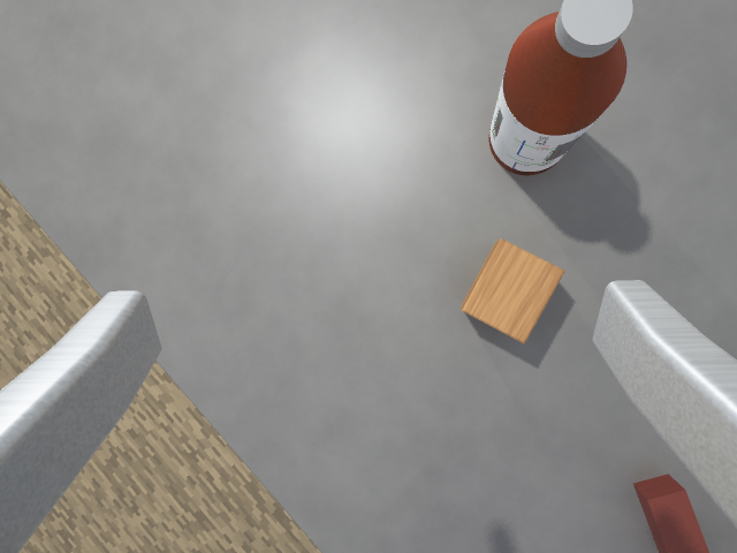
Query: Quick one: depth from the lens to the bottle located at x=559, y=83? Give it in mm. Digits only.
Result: 252
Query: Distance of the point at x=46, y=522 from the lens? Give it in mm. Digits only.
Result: 1543
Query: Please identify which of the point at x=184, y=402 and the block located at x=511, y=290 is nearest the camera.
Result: block located at x=511, y=290
